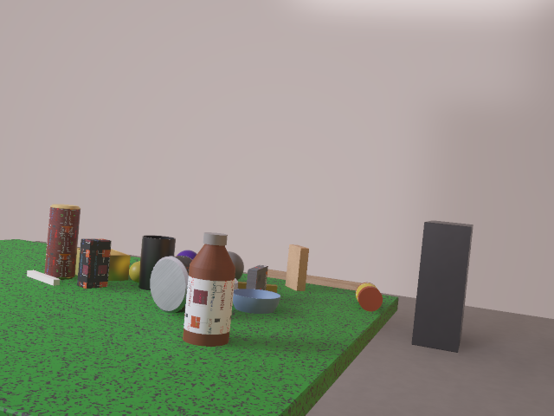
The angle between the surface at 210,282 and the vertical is 1 degree.
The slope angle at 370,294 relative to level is 90 degrees.
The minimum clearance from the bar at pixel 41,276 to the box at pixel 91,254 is 29 millimeters.
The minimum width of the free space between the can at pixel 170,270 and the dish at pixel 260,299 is 75 millimeters.
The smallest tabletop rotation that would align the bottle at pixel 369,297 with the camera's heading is 2 degrees.
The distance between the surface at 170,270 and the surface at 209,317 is 174 millimeters.
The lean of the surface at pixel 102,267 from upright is 0 degrees.
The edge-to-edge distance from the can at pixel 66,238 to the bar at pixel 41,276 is 9 millimeters.
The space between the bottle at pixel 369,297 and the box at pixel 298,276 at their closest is 111 millimeters.
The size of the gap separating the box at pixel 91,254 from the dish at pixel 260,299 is 231 millimeters.
